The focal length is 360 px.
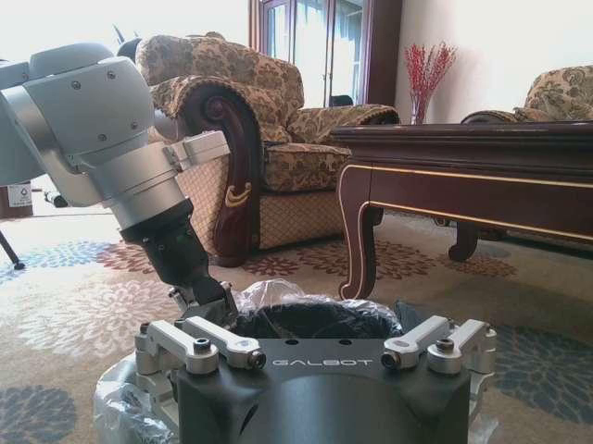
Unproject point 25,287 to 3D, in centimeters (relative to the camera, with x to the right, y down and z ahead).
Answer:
(-82.8, 19.6, 111.8)

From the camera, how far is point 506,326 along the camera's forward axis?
0.971m

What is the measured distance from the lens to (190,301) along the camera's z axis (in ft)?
1.103

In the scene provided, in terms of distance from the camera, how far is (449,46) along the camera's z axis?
9.295 ft

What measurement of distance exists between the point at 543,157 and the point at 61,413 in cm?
96.5

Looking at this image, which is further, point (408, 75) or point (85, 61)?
point (408, 75)

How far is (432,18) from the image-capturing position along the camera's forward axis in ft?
9.557

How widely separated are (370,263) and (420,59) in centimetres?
236.9

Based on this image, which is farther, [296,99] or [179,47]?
[296,99]

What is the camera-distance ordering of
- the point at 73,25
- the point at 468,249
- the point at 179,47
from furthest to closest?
the point at 73,25, the point at 179,47, the point at 468,249

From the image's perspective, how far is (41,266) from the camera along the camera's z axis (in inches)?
51.06

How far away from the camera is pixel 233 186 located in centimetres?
129.7

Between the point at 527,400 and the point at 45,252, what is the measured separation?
166.2cm

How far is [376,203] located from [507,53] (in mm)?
2360

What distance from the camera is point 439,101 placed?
9.673 feet

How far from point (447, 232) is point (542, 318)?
3.475 ft

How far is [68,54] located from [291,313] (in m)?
0.293

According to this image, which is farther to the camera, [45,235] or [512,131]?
[45,235]

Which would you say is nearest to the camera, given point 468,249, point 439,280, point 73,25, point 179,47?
point 439,280

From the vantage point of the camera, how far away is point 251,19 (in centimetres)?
395.4

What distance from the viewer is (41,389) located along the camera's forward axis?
664mm

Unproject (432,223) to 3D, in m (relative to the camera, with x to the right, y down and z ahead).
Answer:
(0.873, -0.007, 2.250)

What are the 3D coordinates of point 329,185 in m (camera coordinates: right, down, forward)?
(0.163, -0.169, 1.571)
